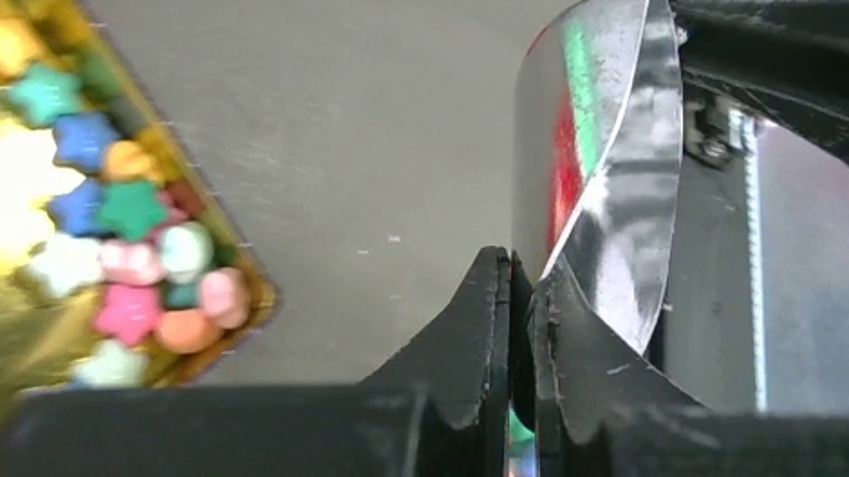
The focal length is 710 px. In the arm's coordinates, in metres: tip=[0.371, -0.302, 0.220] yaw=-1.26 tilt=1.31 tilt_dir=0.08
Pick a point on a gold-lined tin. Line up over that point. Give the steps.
Gold-lined tin: at (6, 344)
Going straight down, the gripper lands at: (247, 340)
Gap right in the picture ≈ -0.074 m
Gap up in the picture ≈ -0.006 m
Picture right, in the arm's axes = (cos(yaw), sin(yaw)) = (cos(-1.26), sin(-1.26)) = (0.306, -0.952)
Picture up, in the arm's axes = (-sin(yaw), cos(yaw)) = (0.952, 0.306)
Move = gap right * picture right + gap up * picture up = -0.074 * (0.306, -0.952) + (-0.006) * (0.952, 0.306) = (-0.028, 0.069) m
Goal = tip + move = (0.371, -0.302) + (-0.028, 0.069) = (0.343, -0.233) m
Distance to move = sqrt((-0.028)^2 + 0.069^2) = 0.074 m
Already lined up (within 0.02 m)? 0.074 >= 0.02, so no
